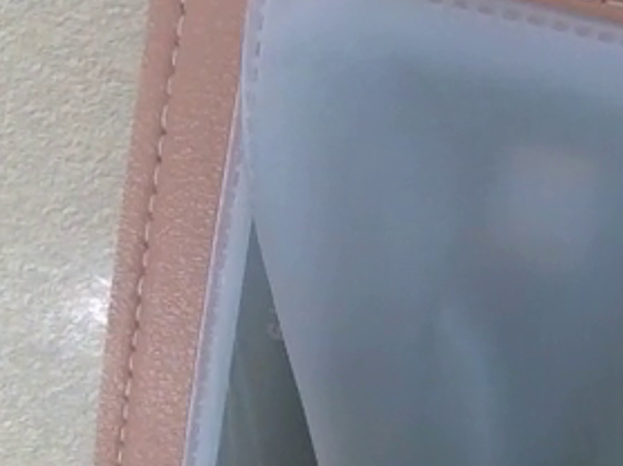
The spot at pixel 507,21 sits 8.2 centimeters from the camera.
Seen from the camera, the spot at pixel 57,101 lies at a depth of 9.9 centimeters.
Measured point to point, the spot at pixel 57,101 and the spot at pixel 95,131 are 0.5 centimeters apart.
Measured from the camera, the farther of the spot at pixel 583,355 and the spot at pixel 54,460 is the spot at pixel 54,460.
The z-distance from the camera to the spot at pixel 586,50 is 8.0 centimeters.
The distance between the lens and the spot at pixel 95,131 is 9.9 centimeters.
